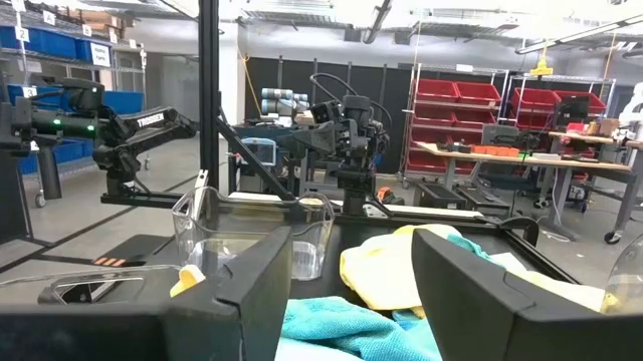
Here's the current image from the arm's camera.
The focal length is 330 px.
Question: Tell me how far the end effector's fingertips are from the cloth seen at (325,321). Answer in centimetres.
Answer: 20.2 centimeters

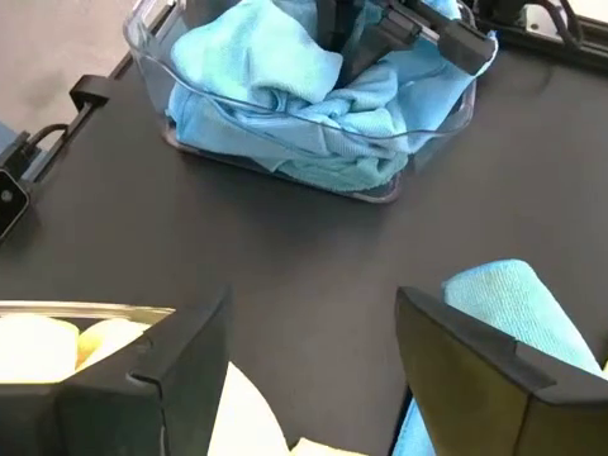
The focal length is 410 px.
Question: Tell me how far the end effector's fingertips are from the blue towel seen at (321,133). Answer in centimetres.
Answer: 19.8 centimeters

